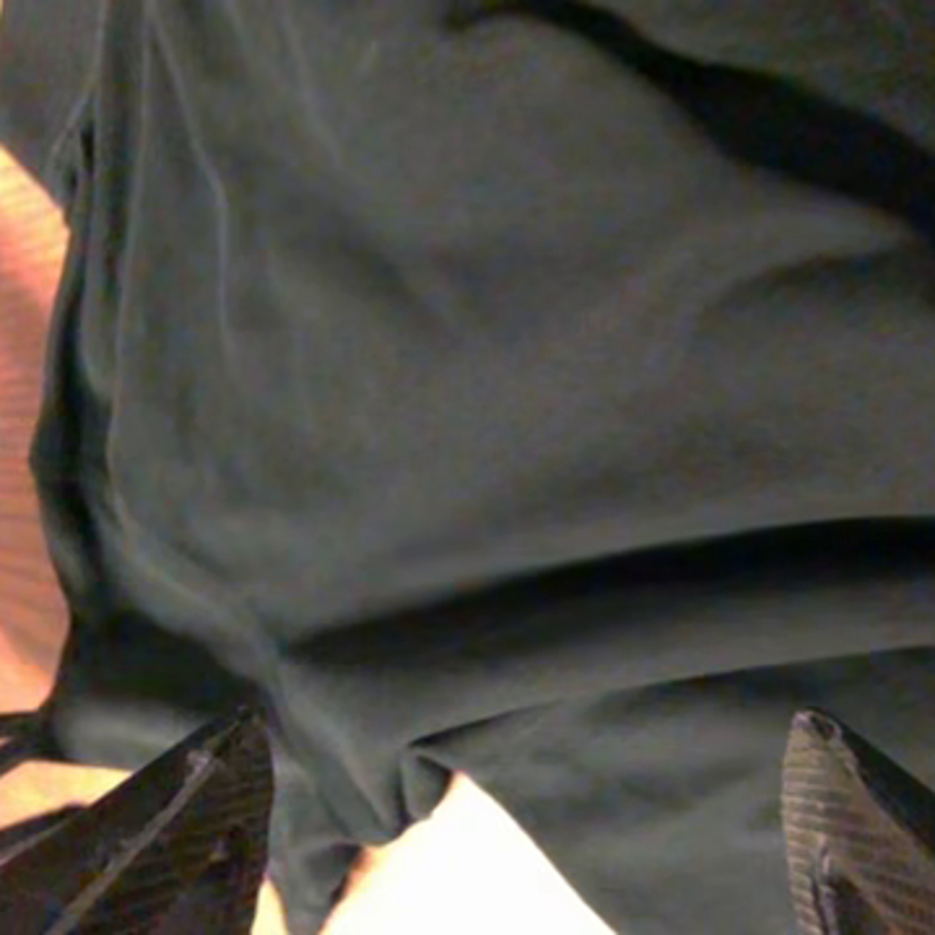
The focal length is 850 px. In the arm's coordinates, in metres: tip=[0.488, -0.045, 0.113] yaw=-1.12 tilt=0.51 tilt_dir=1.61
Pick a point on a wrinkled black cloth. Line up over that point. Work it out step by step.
Wrinkled black cloth: pixel (694, 390)
Where the gripper would land: (765, 507)
Gap right in the picture: about -0.018 m
Gap up in the picture: about 0.027 m
Picture right, in the arm's axes = (cos(yaw), sin(yaw)) = (cos(-1.12), sin(-1.12)) = (0.436, -0.900)
Picture up, in the arm's axes = (-sin(yaw), cos(yaw)) = (0.900, 0.436)
Move = gap right * picture right + gap up * picture up = -0.018 * (0.436, -0.900) + 0.027 * (0.900, 0.436) = (0.016, 0.028) m
New position = tip + move = (0.488, -0.045) + (0.016, 0.028) = (0.504, -0.017) m
Distance to move = sqrt(0.016^2 + 0.028^2) = 0.032 m
Lined up to begin with (within 0.02 m)? 0.032 >= 0.02, so no
